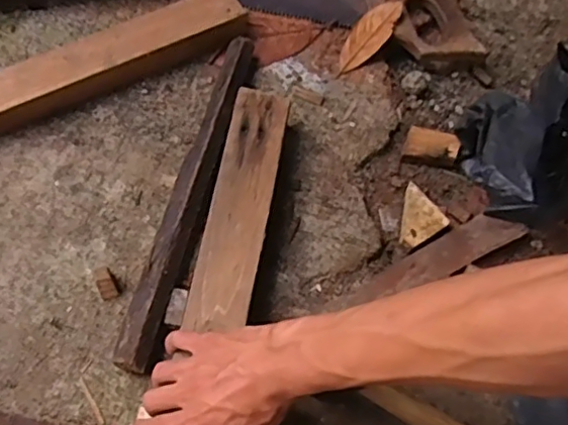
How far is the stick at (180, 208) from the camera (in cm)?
63.6
